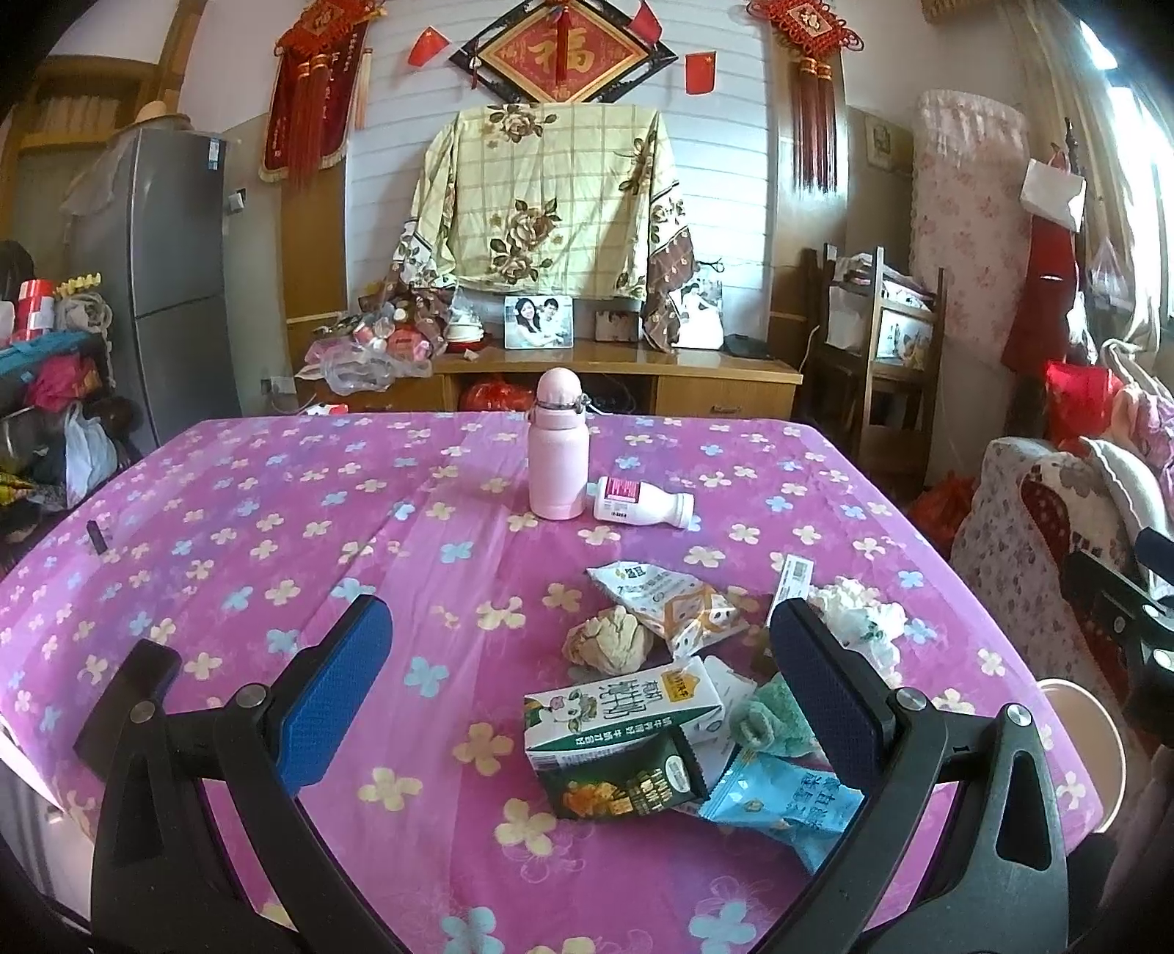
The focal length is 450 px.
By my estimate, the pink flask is 48.3 cm from the camera.
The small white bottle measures 4.9 cm across.
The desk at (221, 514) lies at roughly 49.2 cm from the camera.
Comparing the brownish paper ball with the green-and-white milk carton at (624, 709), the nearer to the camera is the green-and-white milk carton.
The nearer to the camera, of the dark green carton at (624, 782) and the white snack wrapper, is the dark green carton.
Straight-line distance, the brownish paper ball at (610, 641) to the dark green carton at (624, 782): 11.4 cm.
